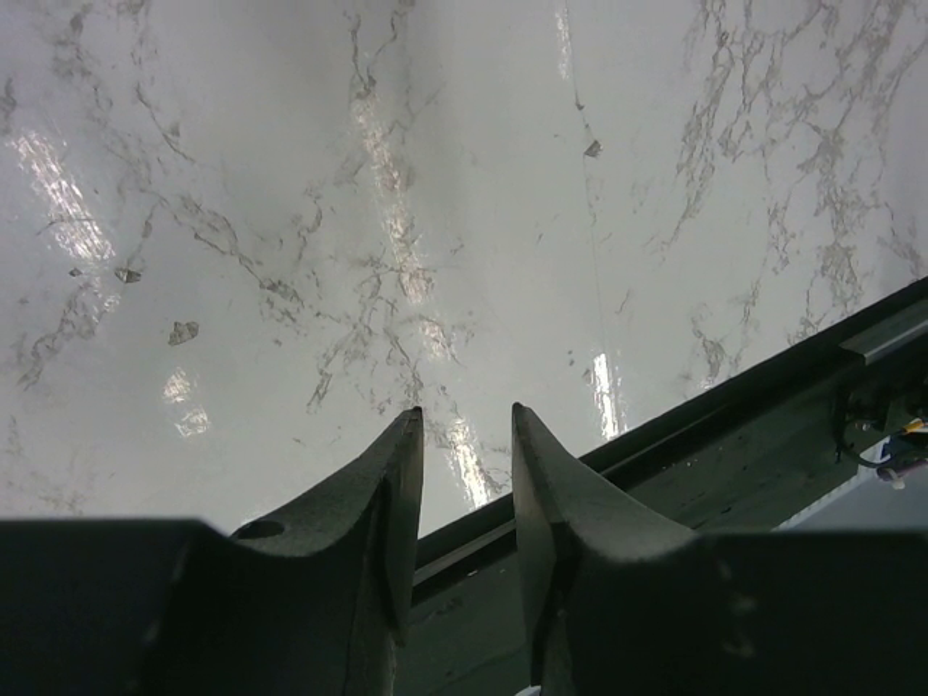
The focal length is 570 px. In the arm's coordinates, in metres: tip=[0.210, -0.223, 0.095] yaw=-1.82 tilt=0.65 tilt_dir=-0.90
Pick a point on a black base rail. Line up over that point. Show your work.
Black base rail: pixel (754, 421)
Going straight down, the gripper lands at: (375, 323)
Offset right in the image: about 0.241 m
Offset up in the image: about -0.102 m
Image right, in the arm's axes = (cos(yaw), sin(yaw)) = (cos(-1.82), sin(-1.82)) = (-0.247, -0.969)
Image up, in the arm's axes = (-sin(yaw), cos(yaw)) = (0.969, -0.247)
Move = offset right * image right + offset up * image up = 0.241 * (-0.247, -0.969) + (-0.102) * (0.969, -0.247) = (-0.158, -0.208) m
Goal = tip + move = (0.210, -0.223) + (-0.158, -0.208) = (0.052, -0.431) m
Length of the move = sqrt((-0.158)^2 + (-0.208)^2) = 0.261 m
Already lined up (within 0.02 m)? 0.261 >= 0.02, so no
